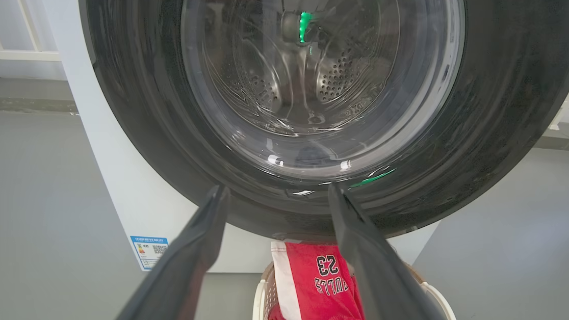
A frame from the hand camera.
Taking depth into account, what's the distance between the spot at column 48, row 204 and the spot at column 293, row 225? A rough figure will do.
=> 25 in.
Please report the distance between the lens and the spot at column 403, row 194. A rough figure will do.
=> 13 in.
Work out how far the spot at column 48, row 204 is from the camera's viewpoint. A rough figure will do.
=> 24 in.
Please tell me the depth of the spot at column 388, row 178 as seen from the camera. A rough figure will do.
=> 13 in.
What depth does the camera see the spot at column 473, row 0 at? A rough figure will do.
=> 9 in.
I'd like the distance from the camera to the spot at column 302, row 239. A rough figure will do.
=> 14 in.
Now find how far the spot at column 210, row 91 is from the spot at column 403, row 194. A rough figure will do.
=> 11 in.
